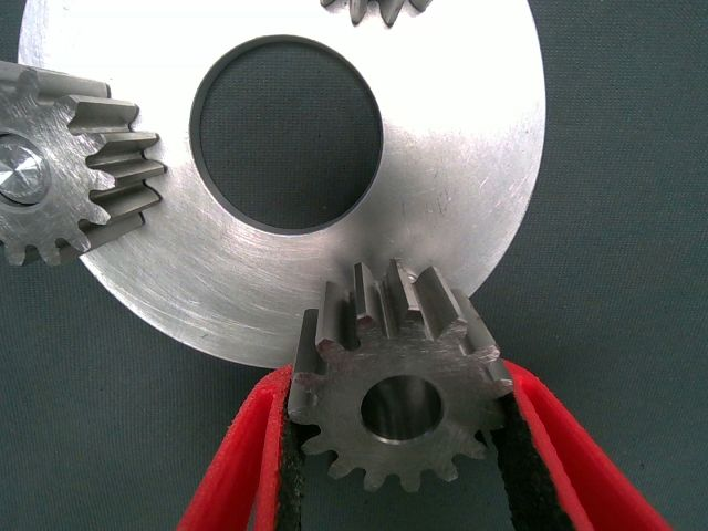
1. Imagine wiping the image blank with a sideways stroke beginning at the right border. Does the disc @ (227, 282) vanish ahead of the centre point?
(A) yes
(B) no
B
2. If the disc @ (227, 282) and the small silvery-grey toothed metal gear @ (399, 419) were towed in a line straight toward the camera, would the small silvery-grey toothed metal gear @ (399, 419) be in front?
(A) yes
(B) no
A
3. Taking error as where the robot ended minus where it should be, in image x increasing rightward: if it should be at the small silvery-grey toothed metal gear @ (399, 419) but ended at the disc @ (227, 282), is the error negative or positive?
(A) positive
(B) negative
B
